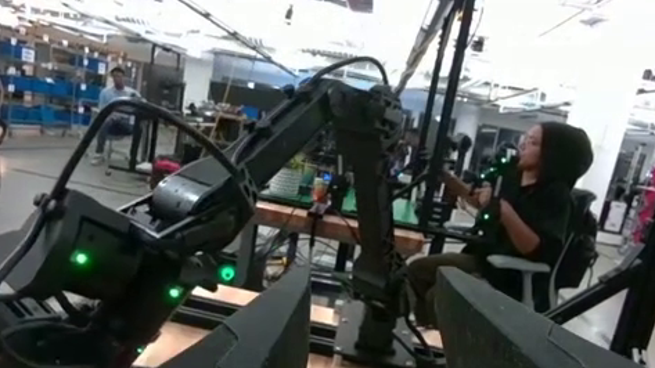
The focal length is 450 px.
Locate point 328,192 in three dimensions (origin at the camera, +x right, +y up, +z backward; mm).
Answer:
(7, -43, -2047)

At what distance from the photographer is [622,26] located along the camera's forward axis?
453.5 centimetres

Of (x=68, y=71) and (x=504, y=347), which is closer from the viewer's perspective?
(x=504, y=347)

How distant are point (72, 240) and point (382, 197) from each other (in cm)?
38.3

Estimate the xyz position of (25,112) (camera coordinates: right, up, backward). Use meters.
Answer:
(-3.578, 0.839, -5.411)

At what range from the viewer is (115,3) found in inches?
224.89

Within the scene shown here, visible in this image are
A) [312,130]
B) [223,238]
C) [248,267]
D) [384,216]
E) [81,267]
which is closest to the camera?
[81,267]

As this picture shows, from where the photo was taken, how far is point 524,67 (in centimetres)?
524.0

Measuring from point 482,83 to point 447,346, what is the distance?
225.55 inches

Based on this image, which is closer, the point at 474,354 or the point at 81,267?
the point at 474,354

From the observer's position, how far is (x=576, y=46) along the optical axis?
501.1 cm

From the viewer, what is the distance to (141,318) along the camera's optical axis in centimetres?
35.8

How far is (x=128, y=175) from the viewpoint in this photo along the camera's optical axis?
5886 mm

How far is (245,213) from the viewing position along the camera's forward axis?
412 millimetres

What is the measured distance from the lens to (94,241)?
322 millimetres

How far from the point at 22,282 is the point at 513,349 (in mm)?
340

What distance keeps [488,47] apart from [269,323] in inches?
227.95

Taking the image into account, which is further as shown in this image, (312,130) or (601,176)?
(601,176)

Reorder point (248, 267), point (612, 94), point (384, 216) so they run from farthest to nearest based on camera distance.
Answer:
point (612, 94) → point (248, 267) → point (384, 216)

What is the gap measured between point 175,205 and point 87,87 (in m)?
6.23

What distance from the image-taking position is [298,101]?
498 millimetres

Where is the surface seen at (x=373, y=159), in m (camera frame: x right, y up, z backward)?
(0.058, 0.030, -0.568)

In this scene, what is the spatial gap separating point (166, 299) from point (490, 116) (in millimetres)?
5572
